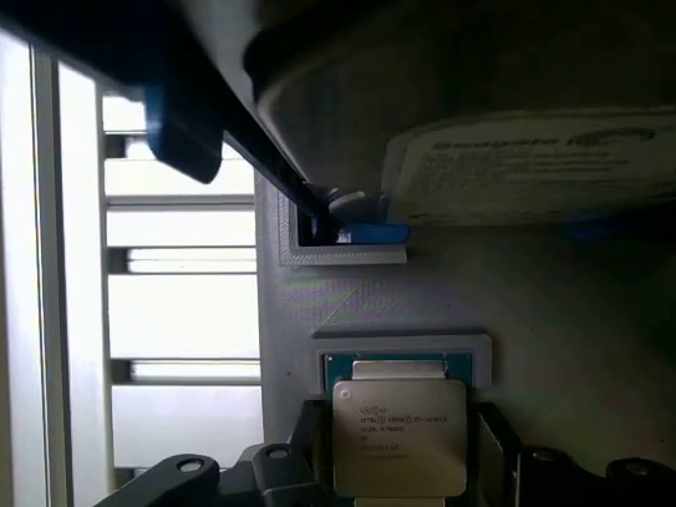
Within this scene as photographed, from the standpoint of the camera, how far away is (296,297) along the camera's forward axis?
0.527 ft

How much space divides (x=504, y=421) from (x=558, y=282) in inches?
2.04

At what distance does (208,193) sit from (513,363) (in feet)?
0.38

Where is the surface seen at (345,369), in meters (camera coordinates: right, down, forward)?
(0.002, 0.036, 0.150)

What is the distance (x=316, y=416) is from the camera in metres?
0.14

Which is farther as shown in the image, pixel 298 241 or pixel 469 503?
pixel 469 503

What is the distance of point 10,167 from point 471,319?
0.16 metres

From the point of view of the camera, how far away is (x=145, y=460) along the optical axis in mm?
171

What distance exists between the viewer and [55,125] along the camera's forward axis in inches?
6.90

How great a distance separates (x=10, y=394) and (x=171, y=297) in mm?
70

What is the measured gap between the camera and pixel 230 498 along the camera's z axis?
96 mm

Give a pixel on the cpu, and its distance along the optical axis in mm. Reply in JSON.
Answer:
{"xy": [399, 435], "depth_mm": 144}

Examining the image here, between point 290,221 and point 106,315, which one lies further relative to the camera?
point 106,315

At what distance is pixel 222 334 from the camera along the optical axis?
0.556 ft

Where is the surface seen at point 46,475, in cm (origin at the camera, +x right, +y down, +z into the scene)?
(-10.2, 7.8, 17.2)

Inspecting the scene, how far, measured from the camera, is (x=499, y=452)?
0.12 meters

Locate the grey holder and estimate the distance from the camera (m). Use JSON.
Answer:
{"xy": [482, 360], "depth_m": 0.147}

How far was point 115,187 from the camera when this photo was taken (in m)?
0.17

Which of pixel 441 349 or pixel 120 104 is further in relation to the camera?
pixel 120 104
